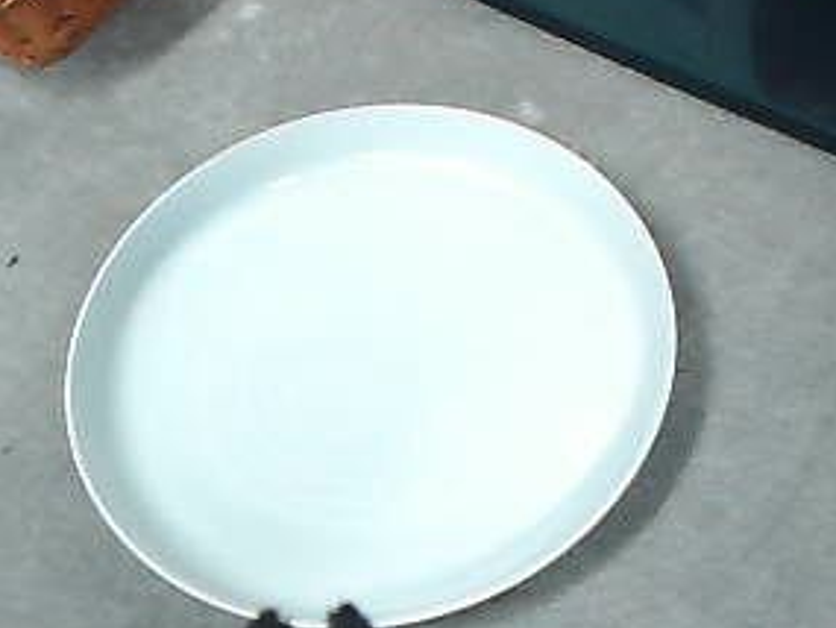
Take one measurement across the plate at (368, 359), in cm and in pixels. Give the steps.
Real span ≈ 18.4 cm
Opposite edges: (66, 366), (673, 366)
Apparent span = 673 - 66 = 607 px
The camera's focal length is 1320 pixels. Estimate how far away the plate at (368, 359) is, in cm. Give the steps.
Depth = focal length × real span / apparent span = 1320 × 18.4 / 607 = 40.0 cm
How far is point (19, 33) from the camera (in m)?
0.50
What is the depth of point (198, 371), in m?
0.42
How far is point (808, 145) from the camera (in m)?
0.42
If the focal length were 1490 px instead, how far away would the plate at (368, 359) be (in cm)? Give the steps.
Depth = focal length × real span / apparent span = 1490 × 18.4 / 607 = 45.2 cm
